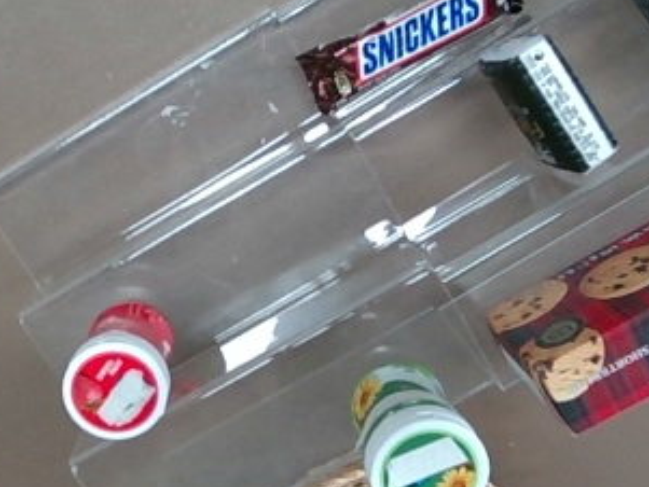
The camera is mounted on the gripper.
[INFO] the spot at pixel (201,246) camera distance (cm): 56.4
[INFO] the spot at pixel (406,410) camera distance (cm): 35.8
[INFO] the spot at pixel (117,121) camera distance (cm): 54.3
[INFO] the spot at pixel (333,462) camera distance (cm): 51.3
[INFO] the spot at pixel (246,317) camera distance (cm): 57.7
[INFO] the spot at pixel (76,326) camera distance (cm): 52.7
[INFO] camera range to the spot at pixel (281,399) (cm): 48.4
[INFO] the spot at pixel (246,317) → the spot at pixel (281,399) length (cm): 10.4
